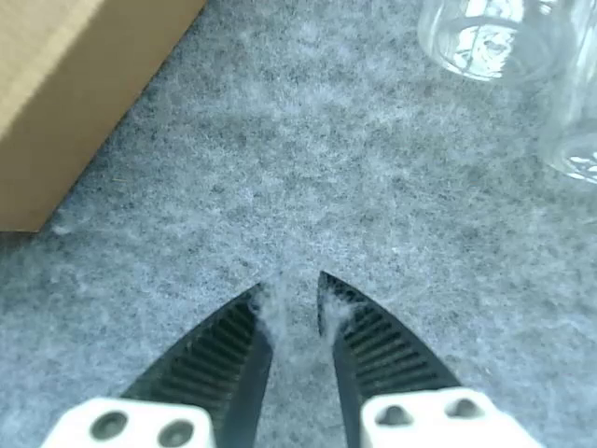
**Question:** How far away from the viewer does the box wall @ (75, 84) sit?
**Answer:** 0.108 m

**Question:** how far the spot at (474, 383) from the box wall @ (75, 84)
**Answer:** 0.141 m

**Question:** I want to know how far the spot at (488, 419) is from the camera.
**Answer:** 0.073 m

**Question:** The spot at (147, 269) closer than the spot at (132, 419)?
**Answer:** no

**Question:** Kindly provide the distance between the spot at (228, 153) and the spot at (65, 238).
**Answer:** 0.059 m

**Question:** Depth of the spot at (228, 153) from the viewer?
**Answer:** 0.136 m

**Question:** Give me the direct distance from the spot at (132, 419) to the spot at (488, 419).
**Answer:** 0.062 m

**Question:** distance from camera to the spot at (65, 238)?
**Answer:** 0.136 m

